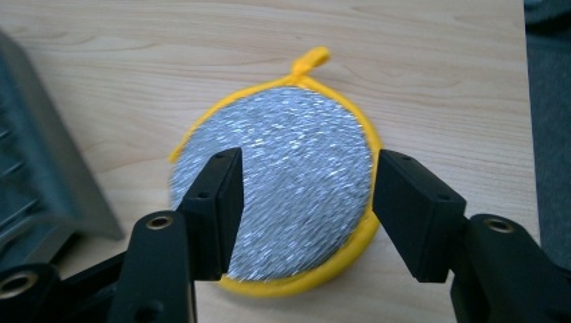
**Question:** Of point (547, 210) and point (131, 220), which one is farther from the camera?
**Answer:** point (547, 210)

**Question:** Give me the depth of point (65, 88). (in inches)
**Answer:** about 9.3 in

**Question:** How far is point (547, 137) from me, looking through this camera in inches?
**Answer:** about 30.6 in

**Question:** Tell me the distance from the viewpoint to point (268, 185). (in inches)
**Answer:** about 5.7 in

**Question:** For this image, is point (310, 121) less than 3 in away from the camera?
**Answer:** no

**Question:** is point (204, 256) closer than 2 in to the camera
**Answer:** no

